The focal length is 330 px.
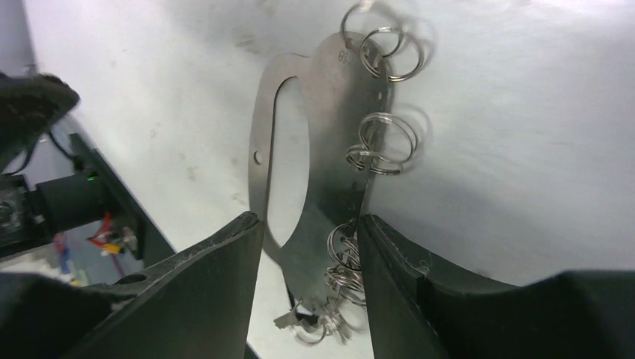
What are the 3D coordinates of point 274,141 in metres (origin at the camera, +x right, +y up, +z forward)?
(-0.022, 0.021, 0.179)

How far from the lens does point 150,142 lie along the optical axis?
0.949 feet

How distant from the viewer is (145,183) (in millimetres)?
326

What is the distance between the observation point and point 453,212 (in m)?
0.123

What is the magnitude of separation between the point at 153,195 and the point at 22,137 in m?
0.255

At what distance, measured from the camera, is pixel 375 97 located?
0.432ft

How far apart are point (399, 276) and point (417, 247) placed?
0.018 m

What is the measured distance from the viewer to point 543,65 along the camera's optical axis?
0.308 feet

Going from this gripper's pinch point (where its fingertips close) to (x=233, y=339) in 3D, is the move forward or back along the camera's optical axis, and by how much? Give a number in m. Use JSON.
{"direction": "back", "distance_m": 0.045}

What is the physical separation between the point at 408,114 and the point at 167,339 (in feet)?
0.348

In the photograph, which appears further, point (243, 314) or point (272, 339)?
point (272, 339)

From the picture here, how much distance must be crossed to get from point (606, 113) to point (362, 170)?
0.273 feet

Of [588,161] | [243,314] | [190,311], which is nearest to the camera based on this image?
[190,311]

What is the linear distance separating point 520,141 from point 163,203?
0.295 m

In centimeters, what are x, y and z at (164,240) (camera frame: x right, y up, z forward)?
(-15.4, -6.3, 33.1)

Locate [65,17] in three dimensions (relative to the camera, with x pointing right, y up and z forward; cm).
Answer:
(-27.3, 17.6, 35.1)

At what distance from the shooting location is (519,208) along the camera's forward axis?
0.354 feet

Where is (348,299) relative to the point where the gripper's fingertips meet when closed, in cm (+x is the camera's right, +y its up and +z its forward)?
(2.1, -4.6, 2.4)

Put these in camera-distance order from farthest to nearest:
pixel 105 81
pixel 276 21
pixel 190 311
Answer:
1. pixel 105 81
2. pixel 276 21
3. pixel 190 311

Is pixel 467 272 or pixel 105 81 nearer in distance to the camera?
pixel 467 272

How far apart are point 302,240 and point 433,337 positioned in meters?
0.128

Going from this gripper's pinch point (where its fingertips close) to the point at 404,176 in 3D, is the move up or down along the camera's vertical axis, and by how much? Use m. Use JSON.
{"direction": "up", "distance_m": 0.019}

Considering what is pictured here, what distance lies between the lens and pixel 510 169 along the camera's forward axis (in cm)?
10.7

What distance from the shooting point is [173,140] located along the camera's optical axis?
26.0 cm

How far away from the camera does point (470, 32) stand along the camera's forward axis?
0.104 meters

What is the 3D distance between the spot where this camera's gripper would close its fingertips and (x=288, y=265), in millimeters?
64
